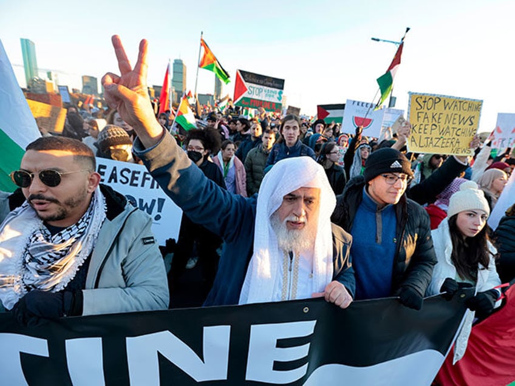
In this picture, how far from the camera is the elderly man @ (241, 220)? Answer: Depth: 40.1 inches.
nearer the camera? the spot at pixel (498, 320) or the black gloves @ (47, 306) Answer: The black gloves @ (47, 306) is the nearer one.
Is the spot at pixel (324, 238) nearer to the point the photo was taken from than the spot at pixel (422, 229)? Answer: Yes.
What distance separates the spot at pixel (58, 149) from the camera? Answer: Approximately 35.1 inches.
Estimate the distance that separates the elderly man @ (241, 220) and the black gloves @ (47, 306). Answer: The distance is about 20.7 inches.
I need the actual distance from the spot at pixel (422, 229) to the spot at pixel (58, 149), not the on-screen one. Answer: That's roughly 47.3 inches.
